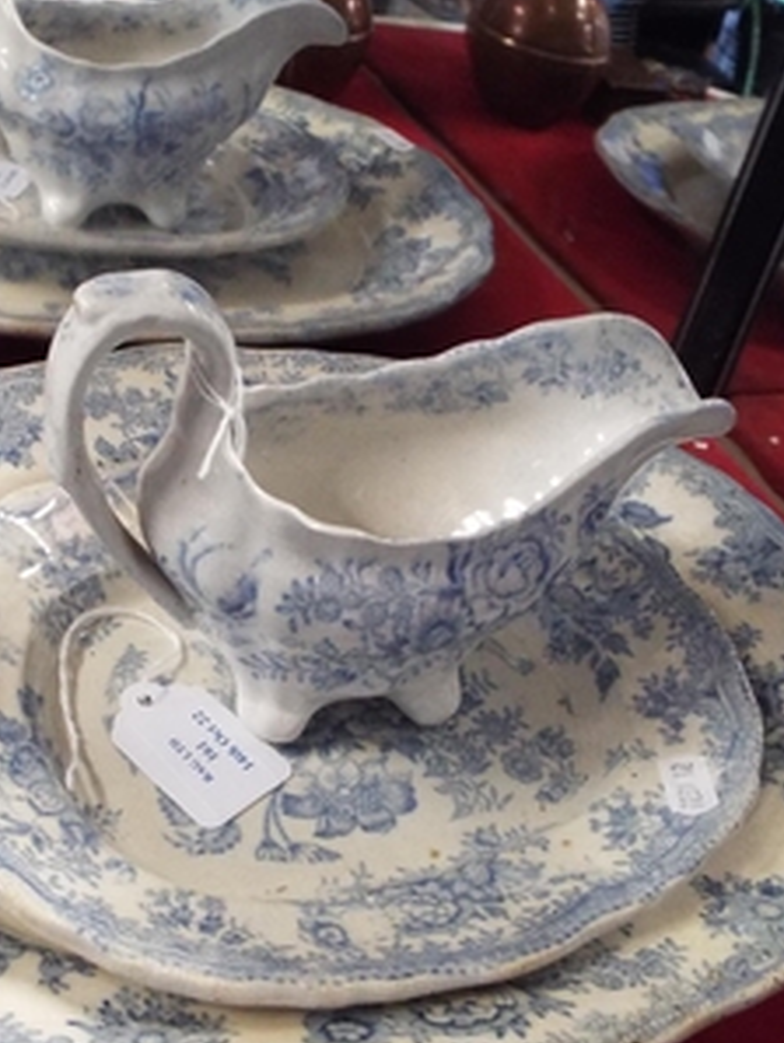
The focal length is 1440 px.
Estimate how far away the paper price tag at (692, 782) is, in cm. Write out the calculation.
Edge pixels: (688, 756), (689, 817)
Physical size: about 2.4 cm
Size in pixels = sqrt((689 - 688)^2 + (817 - 756)^2) = 61 px
Distance from the camera = focal length * physical size / size in pixels = 1440 * 2.4 / 61 = 56.7 cm
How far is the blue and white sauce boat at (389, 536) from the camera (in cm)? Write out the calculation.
Edge pixels: (44, 429), (730, 429)
Physical size: about 25.8 cm
Size in pixels = 730 - 44 = 686 px
Distance from the camera = focal length * physical size / size in pixels = 1440 * 25.8 / 686 = 54.2 cm
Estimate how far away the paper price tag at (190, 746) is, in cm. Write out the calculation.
Edge pixels: (125, 690), (255, 803)
Physical size: about 6.8 cm
Size in pixels = sqrt((255 - 125)^2 + (803 - 690)^2) = 172 px
Distance from the camera = focal length * physical size / size in pixels = 1440 * 6.8 / 172 = 56.9 cm
